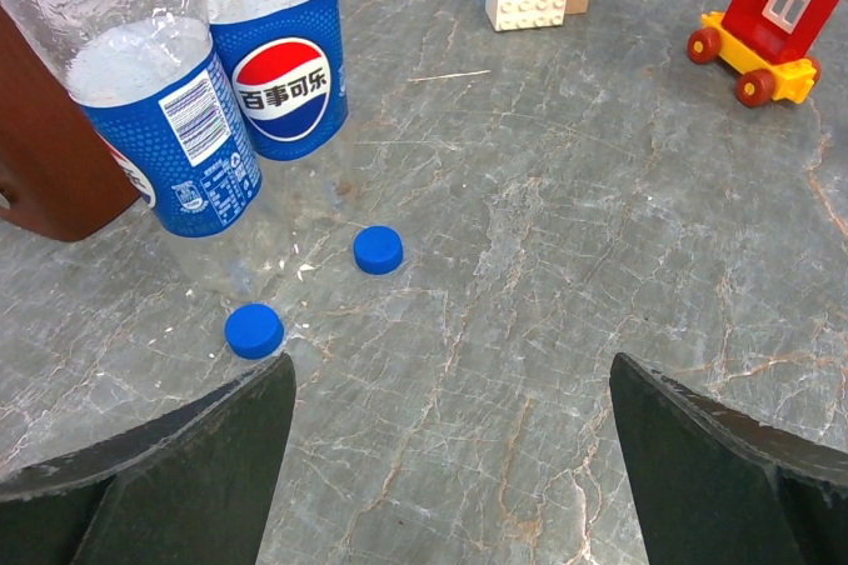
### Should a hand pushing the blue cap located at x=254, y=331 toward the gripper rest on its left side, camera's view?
yes

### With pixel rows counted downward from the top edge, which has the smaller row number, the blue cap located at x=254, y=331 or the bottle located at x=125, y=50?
the bottle

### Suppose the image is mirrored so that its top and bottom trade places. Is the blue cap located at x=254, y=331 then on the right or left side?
left

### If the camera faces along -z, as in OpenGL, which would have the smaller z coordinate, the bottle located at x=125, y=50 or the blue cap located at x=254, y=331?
the blue cap

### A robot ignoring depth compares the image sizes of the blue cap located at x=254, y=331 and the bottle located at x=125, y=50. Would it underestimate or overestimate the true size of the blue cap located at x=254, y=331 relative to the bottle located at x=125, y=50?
underestimate

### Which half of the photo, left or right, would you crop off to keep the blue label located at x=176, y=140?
right

